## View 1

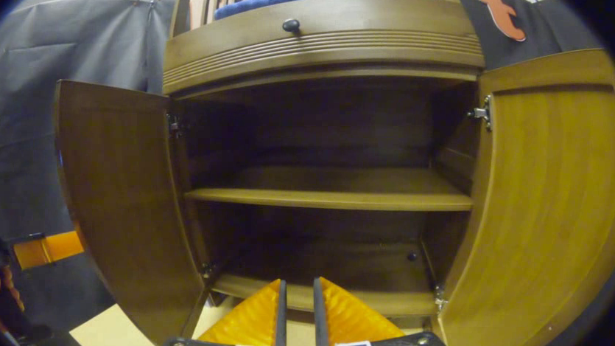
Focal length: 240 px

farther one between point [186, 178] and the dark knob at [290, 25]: Point [186, 178]
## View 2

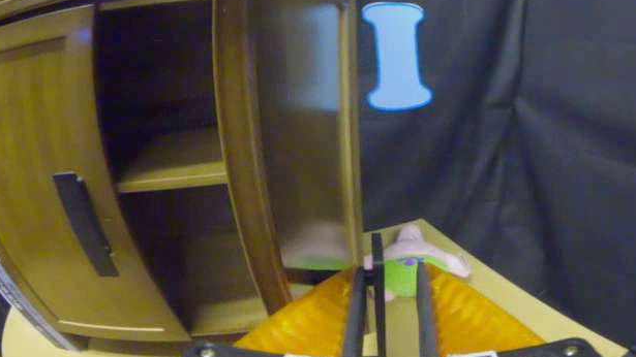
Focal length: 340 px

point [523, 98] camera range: 85.3 centimeters
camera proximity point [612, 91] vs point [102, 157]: Point [102, 157]
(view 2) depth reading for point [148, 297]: 38.8 centimeters
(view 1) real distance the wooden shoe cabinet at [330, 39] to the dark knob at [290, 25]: 6.2 centimeters
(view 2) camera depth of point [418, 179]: 89.4 centimeters
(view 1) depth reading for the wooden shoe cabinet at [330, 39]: 28.8 centimeters
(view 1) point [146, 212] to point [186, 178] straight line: 13.0 centimeters
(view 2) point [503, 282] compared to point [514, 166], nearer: Point [503, 282]
